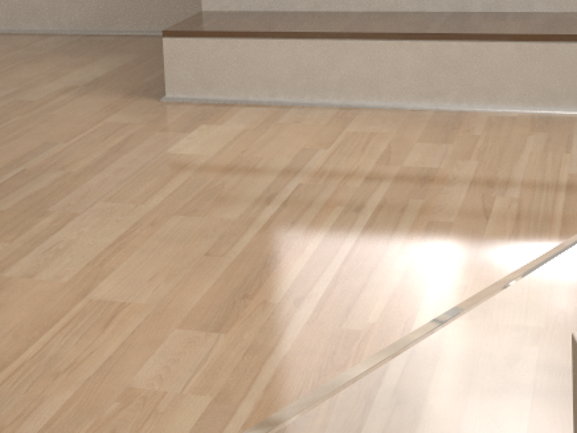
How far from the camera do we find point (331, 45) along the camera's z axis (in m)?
2.31

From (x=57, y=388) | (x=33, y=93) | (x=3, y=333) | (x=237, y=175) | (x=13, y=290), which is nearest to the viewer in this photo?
(x=57, y=388)

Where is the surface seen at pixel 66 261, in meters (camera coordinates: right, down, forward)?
(-0.30, 0.06, 1.59)

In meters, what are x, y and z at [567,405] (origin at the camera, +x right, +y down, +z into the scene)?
(0.15, 0.10, 0.67)

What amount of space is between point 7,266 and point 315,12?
1170 mm

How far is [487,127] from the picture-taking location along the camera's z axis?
2.15 metres

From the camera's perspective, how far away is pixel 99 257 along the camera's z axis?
160 cm

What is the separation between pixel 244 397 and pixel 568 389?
22.9 inches

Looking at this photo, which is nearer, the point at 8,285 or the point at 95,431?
the point at 95,431

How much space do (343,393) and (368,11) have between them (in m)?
1.92

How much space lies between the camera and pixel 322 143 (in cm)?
209

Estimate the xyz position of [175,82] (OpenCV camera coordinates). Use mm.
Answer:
(-236, -275, 2426)

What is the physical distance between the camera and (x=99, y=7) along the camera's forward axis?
10.6 feet

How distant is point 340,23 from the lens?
2393mm

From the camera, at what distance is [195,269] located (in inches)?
61.0

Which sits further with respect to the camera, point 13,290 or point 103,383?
point 13,290

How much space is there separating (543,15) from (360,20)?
371 millimetres

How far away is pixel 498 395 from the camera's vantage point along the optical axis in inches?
26.8

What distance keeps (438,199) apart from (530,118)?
503 millimetres

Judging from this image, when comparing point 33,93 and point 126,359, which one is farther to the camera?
point 33,93

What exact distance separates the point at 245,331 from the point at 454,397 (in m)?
0.71

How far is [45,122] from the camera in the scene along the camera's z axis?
2.31m

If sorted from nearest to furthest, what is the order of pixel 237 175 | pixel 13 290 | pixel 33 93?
pixel 13 290
pixel 237 175
pixel 33 93
